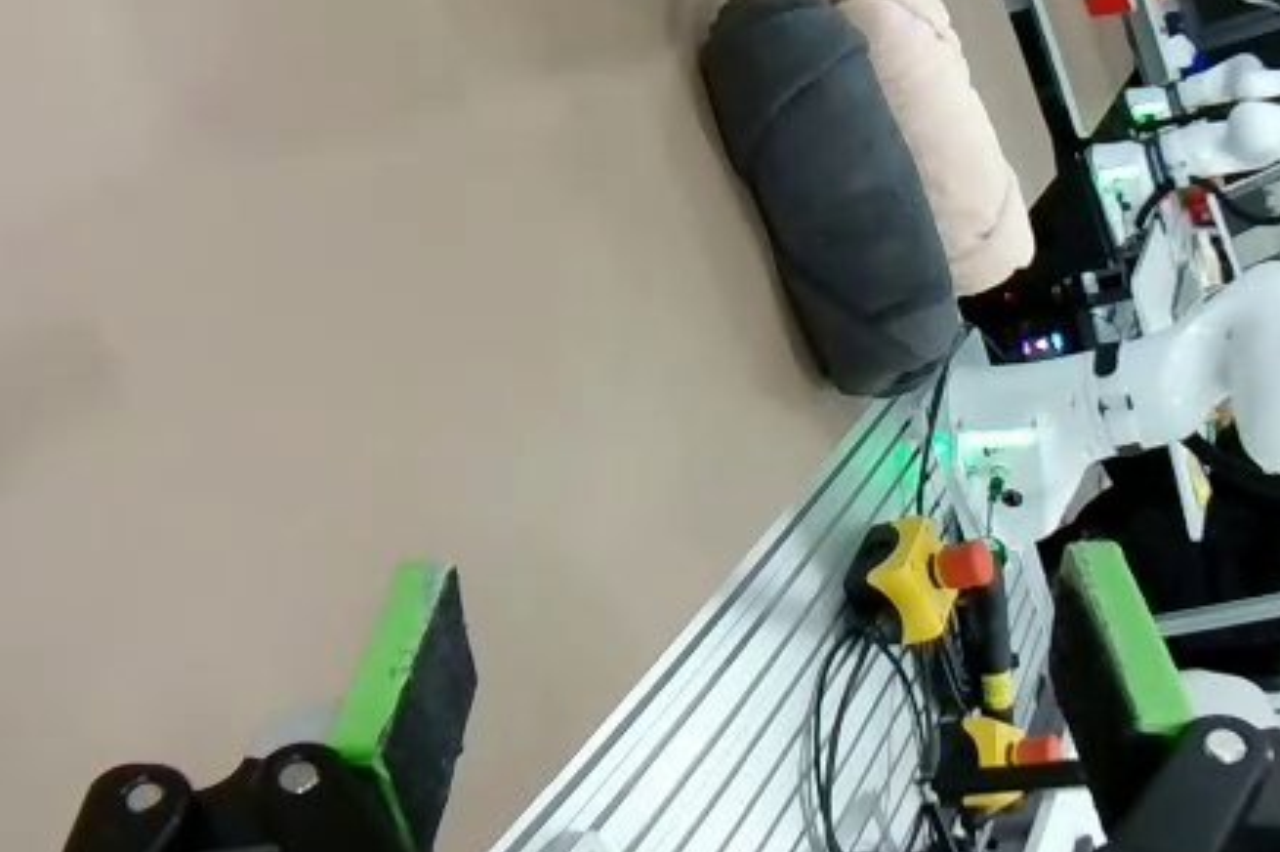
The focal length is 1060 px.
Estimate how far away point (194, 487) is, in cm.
23.9
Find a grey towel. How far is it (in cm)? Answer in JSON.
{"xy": [830, 182], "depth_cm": 49.1}
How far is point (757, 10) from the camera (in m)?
0.482
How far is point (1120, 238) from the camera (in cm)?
203.7
